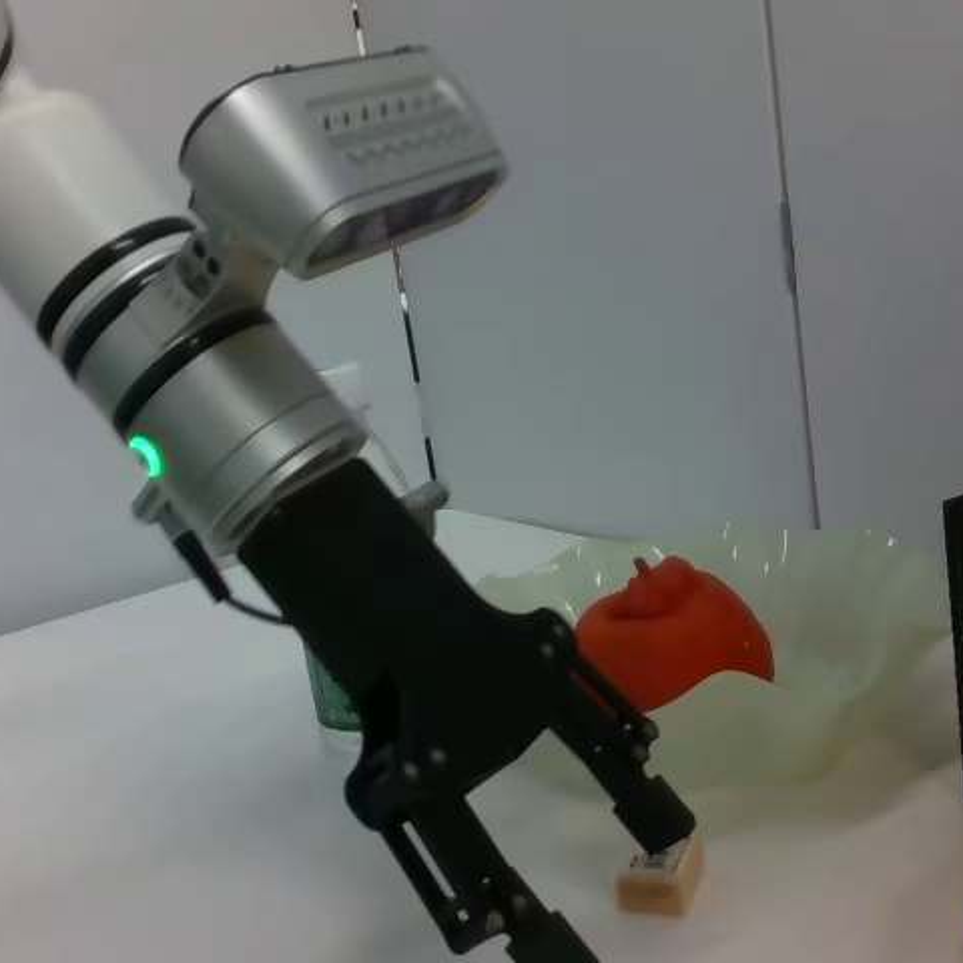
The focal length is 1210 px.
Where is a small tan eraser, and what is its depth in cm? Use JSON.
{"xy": [663, 879], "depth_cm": 39.2}
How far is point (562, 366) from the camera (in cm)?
83.1
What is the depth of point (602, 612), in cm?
53.5
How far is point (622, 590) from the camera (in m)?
0.542
